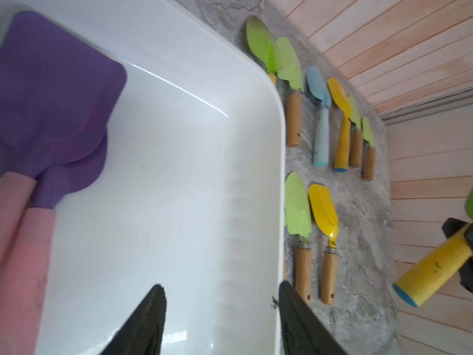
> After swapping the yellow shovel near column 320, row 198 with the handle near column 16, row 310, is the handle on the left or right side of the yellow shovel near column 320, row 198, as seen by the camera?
right
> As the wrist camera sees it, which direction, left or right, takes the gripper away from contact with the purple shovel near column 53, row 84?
right
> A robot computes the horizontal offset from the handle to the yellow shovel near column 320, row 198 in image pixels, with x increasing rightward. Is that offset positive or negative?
positive
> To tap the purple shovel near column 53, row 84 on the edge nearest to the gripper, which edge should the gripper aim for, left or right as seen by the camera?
right
